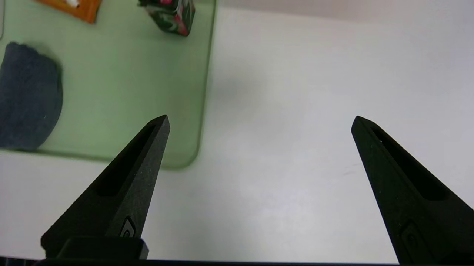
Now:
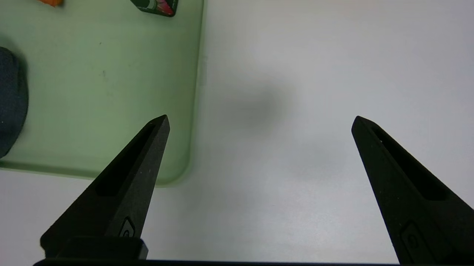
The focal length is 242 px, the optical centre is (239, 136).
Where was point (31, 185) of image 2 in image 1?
[64, 169]
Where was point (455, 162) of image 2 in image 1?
hidden
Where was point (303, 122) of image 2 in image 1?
[287, 124]
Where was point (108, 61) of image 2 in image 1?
[132, 69]
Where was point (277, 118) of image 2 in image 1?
[267, 120]
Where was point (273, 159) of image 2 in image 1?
[263, 152]
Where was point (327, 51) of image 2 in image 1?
[306, 70]
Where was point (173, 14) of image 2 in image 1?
[187, 35]
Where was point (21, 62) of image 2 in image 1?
[57, 66]
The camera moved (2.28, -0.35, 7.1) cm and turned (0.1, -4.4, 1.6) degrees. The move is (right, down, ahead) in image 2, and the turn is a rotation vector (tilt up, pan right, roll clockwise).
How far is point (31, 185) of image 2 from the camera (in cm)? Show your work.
Same point in image 1: (64, 169)
Lens distortion: small
Corrected for the turn = (64, 169) rotated by (-0.1, 4.4, -1.6) degrees = (92, 172)
Parallax in x = 92 - 31 = 61 px
Pixels from centre = 92 - 239 = -147 px
Depth = (focal length * move right - pixels from centre * move ahead) / parallax = (242 * 2.28 - (-147) * 7.1) / 61 = (551.76 - (-1043.7)) / 61 = 1595.46 / 61 = 26.2 cm
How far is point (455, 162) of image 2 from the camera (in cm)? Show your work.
Same point in image 1: hidden, so can't triangulate
Estimated depth: about 24.4 cm
